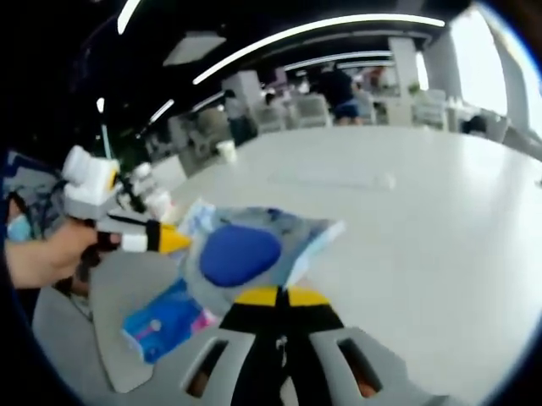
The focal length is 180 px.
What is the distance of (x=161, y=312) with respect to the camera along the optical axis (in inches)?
6.73

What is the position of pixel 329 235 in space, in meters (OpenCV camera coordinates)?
(0.039, 0.022, 0.131)

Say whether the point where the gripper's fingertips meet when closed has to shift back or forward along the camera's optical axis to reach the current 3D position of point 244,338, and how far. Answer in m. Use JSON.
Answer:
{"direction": "back", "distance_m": 0.072}

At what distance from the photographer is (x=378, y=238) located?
0.721 feet

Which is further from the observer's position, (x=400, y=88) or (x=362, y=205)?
(x=400, y=88)

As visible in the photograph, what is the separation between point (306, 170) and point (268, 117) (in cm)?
253.5

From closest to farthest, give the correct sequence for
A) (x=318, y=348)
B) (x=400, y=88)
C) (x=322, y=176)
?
(x=318, y=348), (x=322, y=176), (x=400, y=88)

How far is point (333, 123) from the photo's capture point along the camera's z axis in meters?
2.290

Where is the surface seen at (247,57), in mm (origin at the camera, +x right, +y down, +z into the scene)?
(-801, -3847, 3386)

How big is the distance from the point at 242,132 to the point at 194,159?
133.0 centimetres

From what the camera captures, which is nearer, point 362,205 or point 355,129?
point 362,205

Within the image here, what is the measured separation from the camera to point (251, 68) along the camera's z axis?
3.578 metres

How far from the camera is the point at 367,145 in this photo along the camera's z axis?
51.4cm

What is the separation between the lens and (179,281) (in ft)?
0.739

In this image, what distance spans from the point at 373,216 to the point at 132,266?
51.2 cm

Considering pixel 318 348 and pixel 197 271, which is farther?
pixel 197 271

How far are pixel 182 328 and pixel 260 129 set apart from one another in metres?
2.993

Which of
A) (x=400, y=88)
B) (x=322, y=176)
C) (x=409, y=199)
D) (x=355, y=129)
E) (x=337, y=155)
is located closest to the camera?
(x=409, y=199)

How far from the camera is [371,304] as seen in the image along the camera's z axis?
151 mm

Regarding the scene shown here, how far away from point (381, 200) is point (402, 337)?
0.767ft

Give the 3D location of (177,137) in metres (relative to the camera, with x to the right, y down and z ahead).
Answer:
(-2.791, -1.904, 4.124)

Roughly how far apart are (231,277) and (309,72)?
3.421m

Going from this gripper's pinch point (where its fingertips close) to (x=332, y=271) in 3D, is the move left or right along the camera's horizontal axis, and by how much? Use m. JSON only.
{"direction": "right", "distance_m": 0.054}

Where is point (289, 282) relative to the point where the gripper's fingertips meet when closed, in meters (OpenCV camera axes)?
(-0.004, -0.004, -0.014)

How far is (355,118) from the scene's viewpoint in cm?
209.8

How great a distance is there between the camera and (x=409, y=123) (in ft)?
6.636

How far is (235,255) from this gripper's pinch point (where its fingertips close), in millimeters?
66
